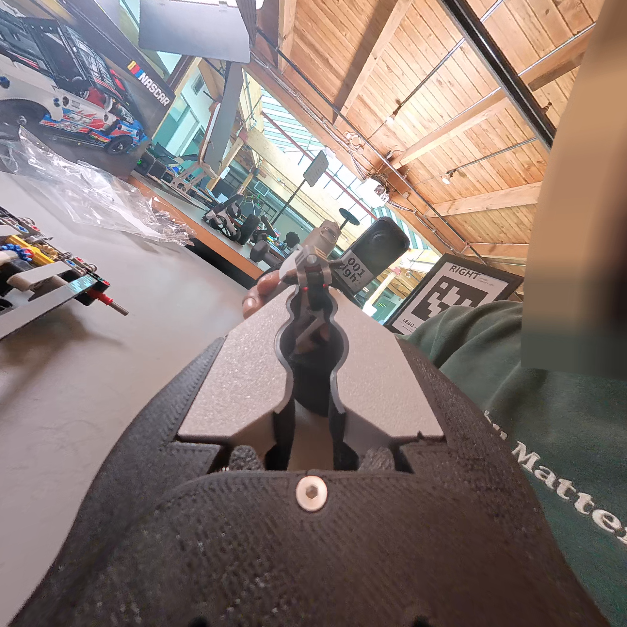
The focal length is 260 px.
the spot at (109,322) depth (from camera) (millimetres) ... 235
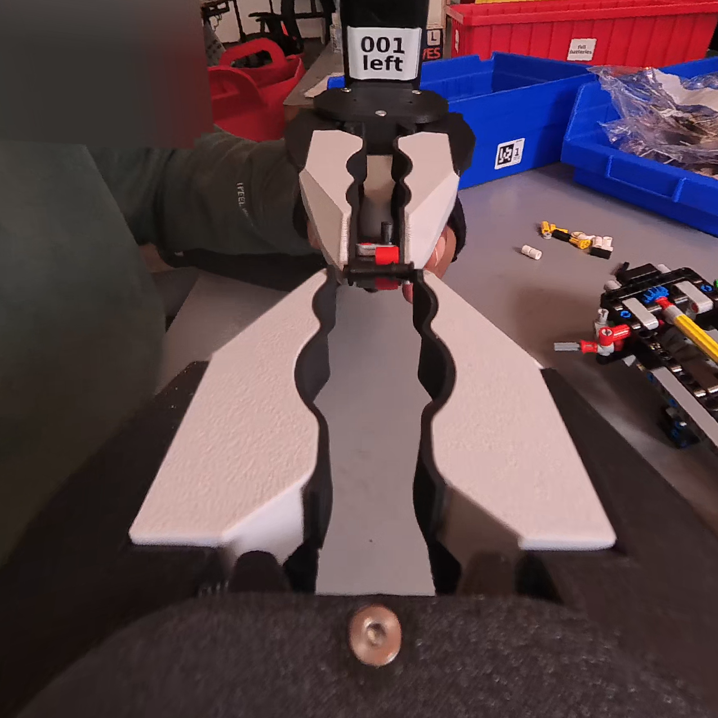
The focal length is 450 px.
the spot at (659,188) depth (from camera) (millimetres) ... 405
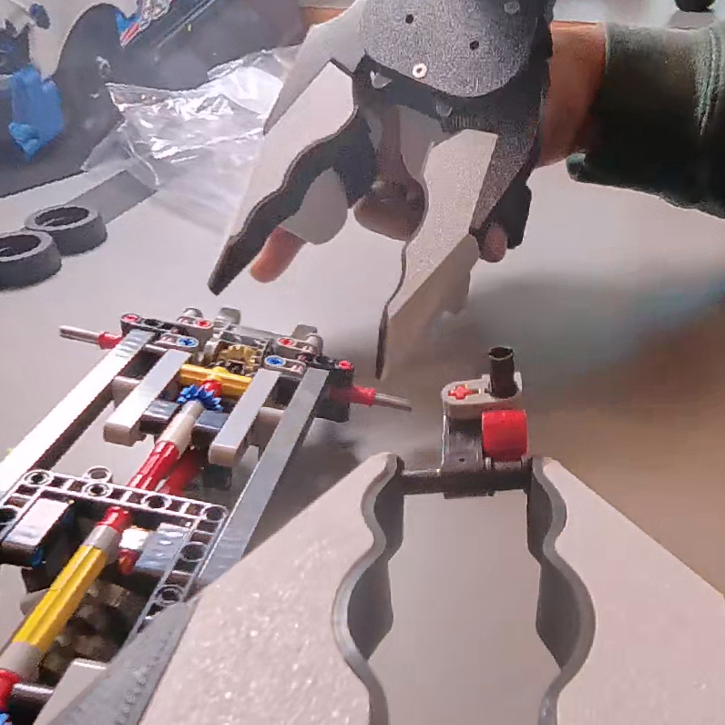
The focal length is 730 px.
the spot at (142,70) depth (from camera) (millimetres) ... 629
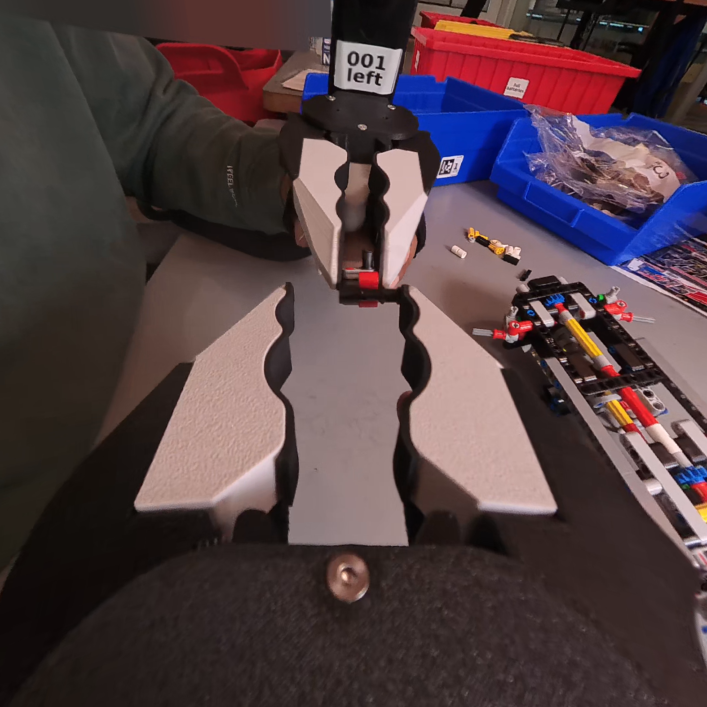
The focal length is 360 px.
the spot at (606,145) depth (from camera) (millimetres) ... 471
